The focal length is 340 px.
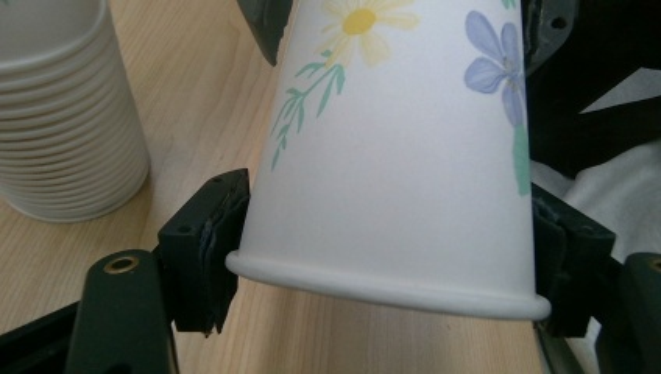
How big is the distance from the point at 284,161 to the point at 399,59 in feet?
0.101

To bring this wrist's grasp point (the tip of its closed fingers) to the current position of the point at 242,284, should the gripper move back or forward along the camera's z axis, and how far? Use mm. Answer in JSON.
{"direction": "forward", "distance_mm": 72}

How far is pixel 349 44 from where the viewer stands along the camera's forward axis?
0.227 feet

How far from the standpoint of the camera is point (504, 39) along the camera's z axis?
0.233ft

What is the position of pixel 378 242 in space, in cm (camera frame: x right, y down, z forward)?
(0.8, 1.0, 6.0)

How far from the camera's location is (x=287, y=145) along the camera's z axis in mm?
73

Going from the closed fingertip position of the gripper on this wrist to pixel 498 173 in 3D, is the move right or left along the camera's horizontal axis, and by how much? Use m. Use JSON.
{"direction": "right", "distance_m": 0.023}

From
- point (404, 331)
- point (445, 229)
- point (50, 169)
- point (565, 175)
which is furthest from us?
point (565, 175)

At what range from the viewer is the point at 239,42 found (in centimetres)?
28.4

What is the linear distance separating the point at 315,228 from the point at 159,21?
0.287 meters

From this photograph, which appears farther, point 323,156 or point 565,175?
point 565,175

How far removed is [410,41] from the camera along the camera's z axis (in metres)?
0.066

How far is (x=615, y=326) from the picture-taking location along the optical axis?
68 mm

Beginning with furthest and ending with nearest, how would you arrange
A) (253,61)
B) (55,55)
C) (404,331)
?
(253,61)
(404,331)
(55,55)

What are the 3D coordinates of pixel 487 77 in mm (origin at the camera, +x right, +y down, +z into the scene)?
(31, -22, 68)

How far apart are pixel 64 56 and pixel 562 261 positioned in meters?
0.156

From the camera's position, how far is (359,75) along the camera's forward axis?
0.220ft

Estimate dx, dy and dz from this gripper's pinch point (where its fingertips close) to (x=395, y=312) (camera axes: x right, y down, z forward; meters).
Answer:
(0.029, 0.067, 0.087)

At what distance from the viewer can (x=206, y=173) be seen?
0.214 metres

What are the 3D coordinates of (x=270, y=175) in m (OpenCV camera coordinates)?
(-0.013, -0.003, 0.075)

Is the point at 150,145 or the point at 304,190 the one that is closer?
the point at 304,190

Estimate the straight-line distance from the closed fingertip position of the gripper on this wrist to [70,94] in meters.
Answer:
0.112

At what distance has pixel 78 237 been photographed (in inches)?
6.89

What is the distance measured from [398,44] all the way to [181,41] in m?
0.255

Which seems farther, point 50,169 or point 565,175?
point 565,175

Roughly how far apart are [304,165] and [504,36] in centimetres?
5.0

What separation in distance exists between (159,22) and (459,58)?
0.931 feet
